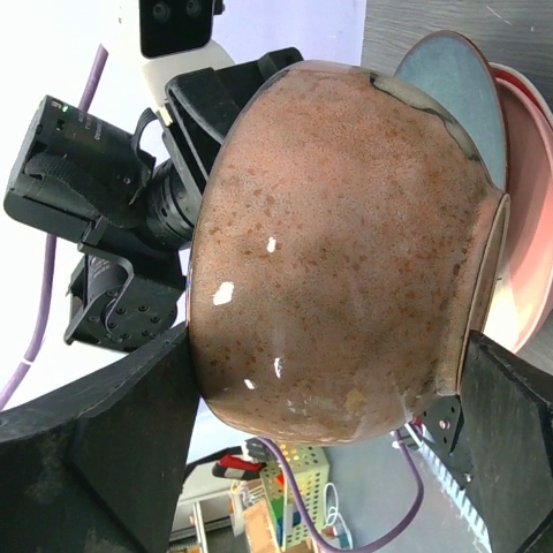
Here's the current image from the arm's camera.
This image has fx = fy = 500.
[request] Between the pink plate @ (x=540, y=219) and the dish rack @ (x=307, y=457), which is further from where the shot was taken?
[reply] The dish rack
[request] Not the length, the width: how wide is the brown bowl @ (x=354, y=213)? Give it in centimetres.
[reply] 7.4 centimeters
